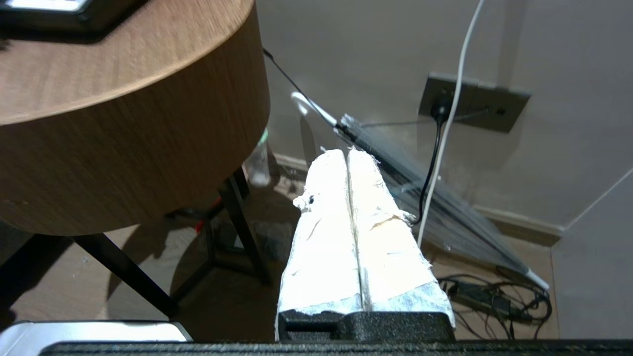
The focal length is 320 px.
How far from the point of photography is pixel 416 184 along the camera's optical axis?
680 mm

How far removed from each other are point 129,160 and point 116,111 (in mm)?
54

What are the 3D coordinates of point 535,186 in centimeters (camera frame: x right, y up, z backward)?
(48.8, -1.9, -70.8)

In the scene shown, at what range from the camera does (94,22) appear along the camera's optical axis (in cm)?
31.6

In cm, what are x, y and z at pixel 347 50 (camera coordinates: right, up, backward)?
(5.6, 24.2, -60.3)

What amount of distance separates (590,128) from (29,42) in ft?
2.69

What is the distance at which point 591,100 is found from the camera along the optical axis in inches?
20.83

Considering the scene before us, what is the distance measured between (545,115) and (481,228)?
0.872ft

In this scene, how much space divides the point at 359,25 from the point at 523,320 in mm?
726

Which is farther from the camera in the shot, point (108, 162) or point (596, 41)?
point (596, 41)

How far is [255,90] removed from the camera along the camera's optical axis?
37.6 centimetres

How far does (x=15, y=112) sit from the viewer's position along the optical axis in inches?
9.70

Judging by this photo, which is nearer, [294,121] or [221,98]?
[221,98]

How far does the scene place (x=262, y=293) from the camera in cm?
75.4

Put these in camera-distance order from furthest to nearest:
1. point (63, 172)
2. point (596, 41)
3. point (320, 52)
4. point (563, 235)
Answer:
point (563, 235), point (320, 52), point (596, 41), point (63, 172)

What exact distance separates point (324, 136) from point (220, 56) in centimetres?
50.2

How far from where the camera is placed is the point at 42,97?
25.9cm

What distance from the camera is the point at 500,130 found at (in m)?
0.62

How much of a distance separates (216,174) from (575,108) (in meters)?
0.60

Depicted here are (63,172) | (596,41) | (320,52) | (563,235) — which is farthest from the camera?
(563,235)

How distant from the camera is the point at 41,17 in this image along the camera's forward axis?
30.7 centimetres

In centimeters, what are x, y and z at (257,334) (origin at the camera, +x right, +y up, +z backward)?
(-13.4, -35.0, -70.7)

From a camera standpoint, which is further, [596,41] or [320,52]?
[320,52]
